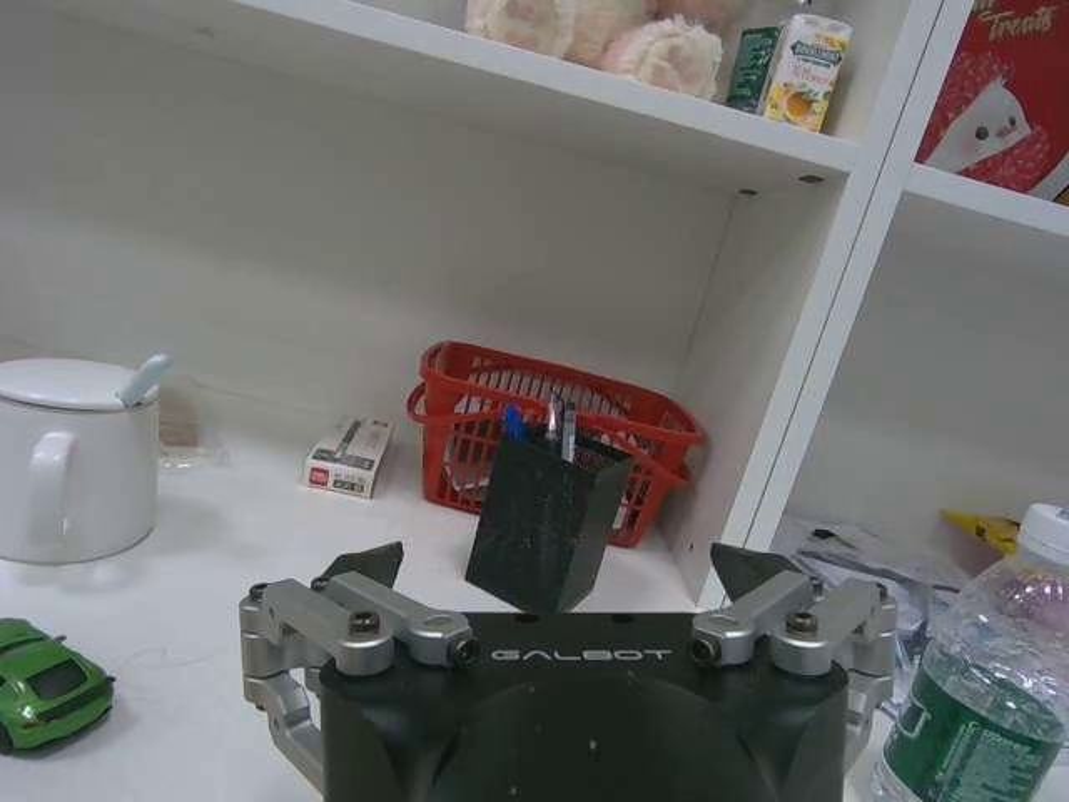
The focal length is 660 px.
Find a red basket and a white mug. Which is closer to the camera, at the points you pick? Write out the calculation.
Red basket: at (470, 385), depth ~ 49.5 cm
White mug: at (79, 460), depth ~ 33.4 cm
Comparison: 33.4 < 49.5
Answer: white mug
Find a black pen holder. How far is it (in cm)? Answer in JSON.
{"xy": [552, 508], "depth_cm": 40.2}
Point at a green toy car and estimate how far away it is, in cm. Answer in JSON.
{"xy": [54, 692], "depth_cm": 24.3}
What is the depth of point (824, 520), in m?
0.716
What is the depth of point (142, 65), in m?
0.597
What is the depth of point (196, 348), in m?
0.660
